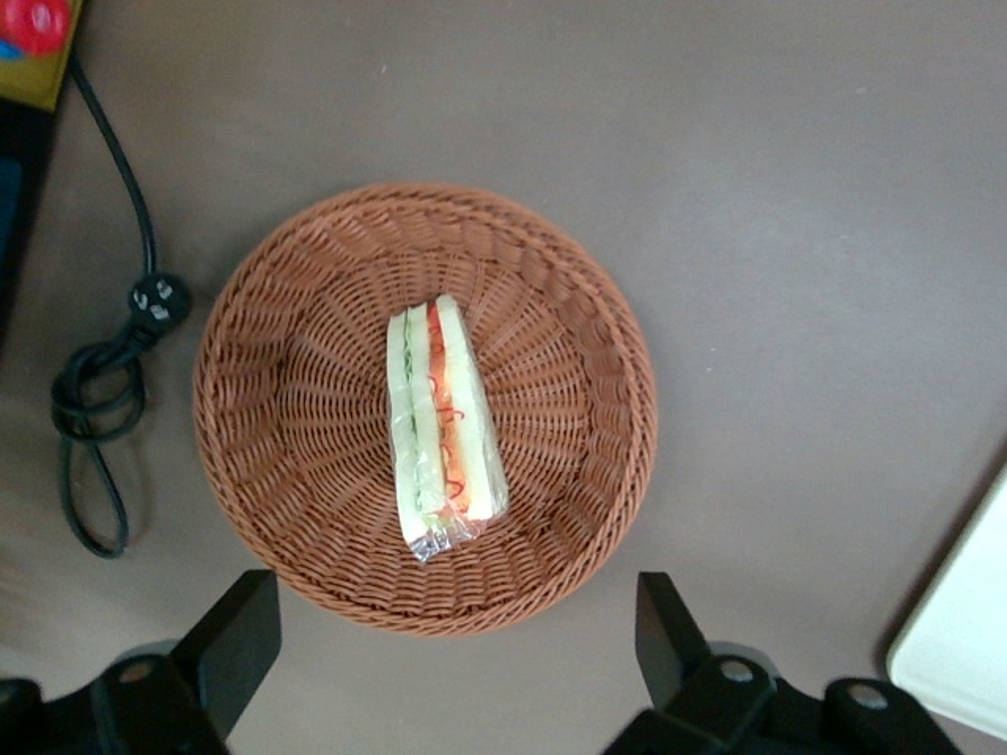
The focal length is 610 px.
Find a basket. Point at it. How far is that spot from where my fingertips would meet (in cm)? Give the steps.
Where the fingertips would meet: pixel (462, 581), depth ≈ 16.3 cm
Basket: pixel (284, 472), depth ≈ 43.2 cm
Ahead = object depth - fingertip depth = 43.2 - 16.3 = 26.9 cm
Right of the fingertips ≈ -14.7 cm
Down from the fingertips ≈ 0.9 cm
Total distance = √(ahead² + right² + down²) = √(26.9² + (-14.7)² + 0.9²) = 30.7 cm
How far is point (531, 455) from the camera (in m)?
0.421
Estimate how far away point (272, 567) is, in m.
0.408
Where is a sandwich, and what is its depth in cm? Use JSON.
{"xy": [441, 433], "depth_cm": 34.0}
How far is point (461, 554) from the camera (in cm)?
44.3
